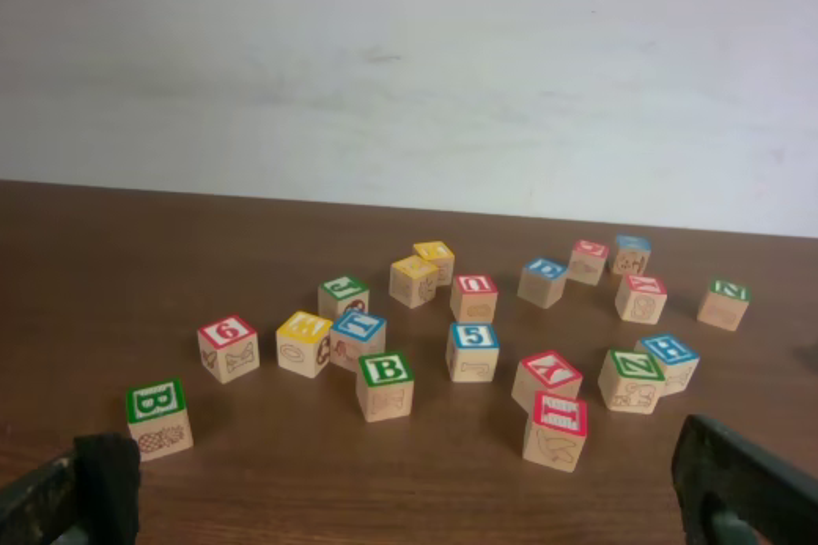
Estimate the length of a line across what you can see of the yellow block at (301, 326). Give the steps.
Real size ≈ 3.0 cm
Endpoints: (286, 321), (325, 334)
Size in pixels = √((325 - 286)² + (334 - 321)²) = 41 px
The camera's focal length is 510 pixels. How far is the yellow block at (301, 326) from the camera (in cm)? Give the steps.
Depth = focal length · real size / size in pixels = 510 · 3.0 / 41 = 37.3 cm
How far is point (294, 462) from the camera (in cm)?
29.6
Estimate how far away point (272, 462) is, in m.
0.296
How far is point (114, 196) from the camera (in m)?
0.613
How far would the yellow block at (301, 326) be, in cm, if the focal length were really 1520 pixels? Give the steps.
Depth = focal length · real size / size in pixels = 1520 · 3.0 / 41 = 111.2 cm
